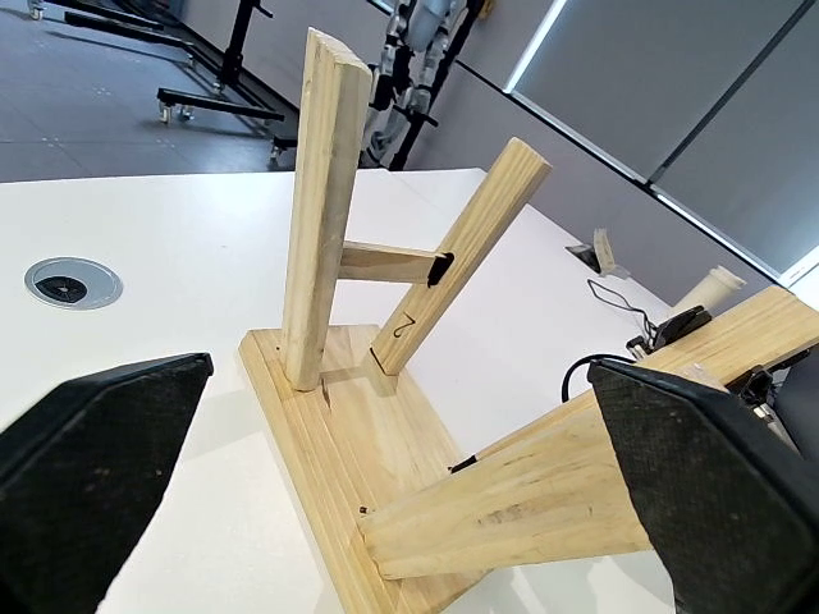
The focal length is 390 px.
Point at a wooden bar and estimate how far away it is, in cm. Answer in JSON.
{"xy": [337, 77], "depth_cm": 16.0}
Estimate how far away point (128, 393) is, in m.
0.07
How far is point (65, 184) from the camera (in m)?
0.36
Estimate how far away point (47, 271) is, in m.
0.29
